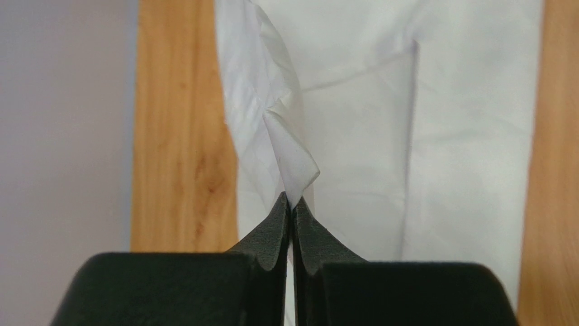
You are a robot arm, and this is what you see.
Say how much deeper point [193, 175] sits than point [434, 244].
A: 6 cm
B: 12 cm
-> B
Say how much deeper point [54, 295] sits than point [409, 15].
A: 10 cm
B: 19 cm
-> A
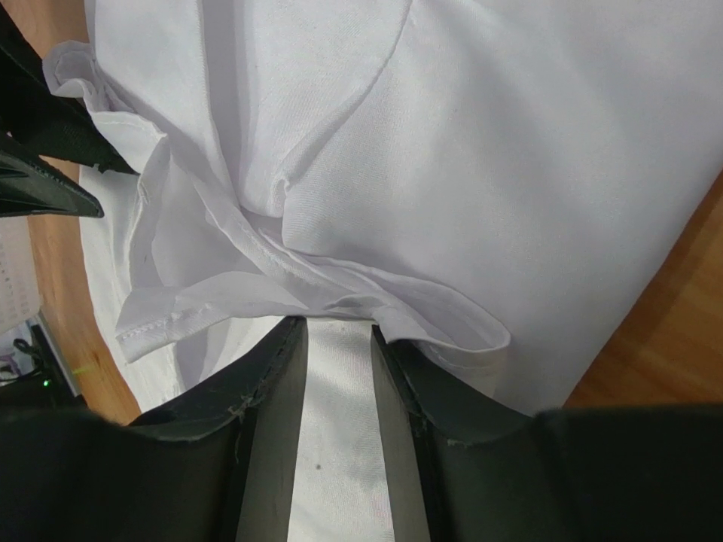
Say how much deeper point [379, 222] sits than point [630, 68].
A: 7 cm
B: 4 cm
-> B
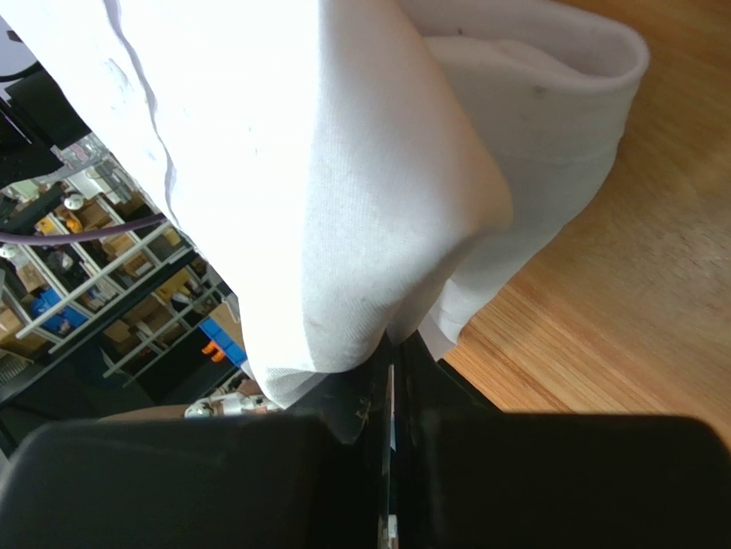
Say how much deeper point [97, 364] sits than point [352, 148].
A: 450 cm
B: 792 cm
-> A
